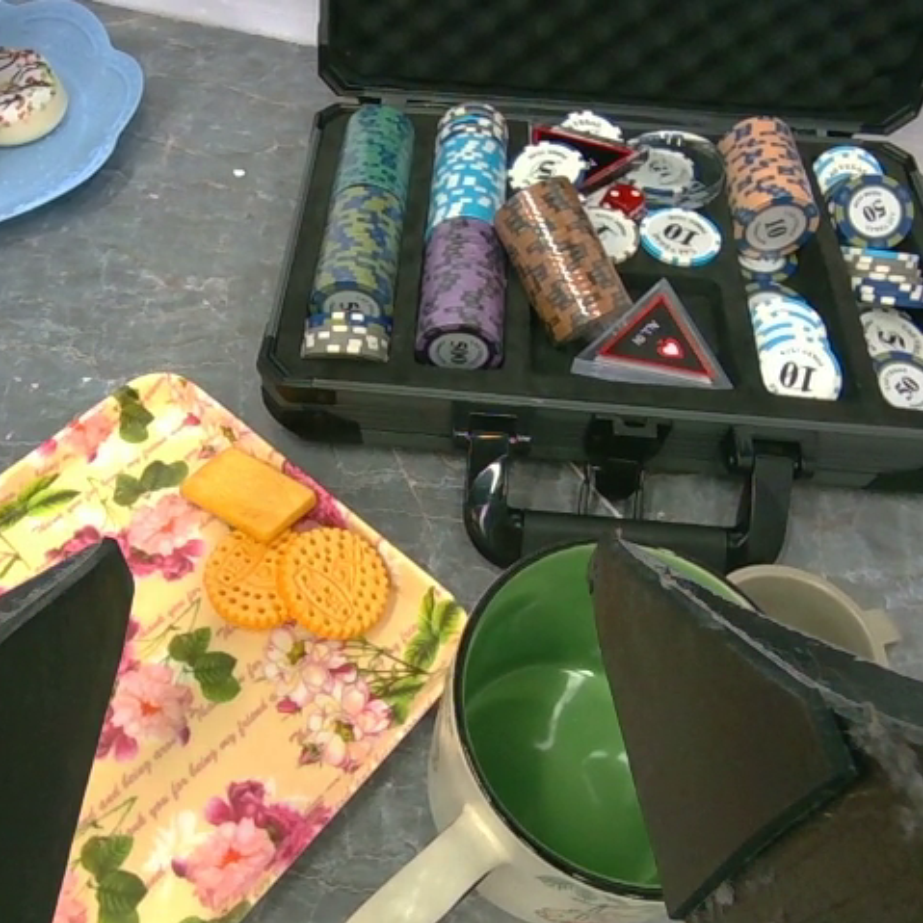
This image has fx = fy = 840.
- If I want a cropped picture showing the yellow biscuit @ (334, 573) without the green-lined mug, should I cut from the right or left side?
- Right.
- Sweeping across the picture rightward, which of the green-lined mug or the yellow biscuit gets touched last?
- The green-lined mug.
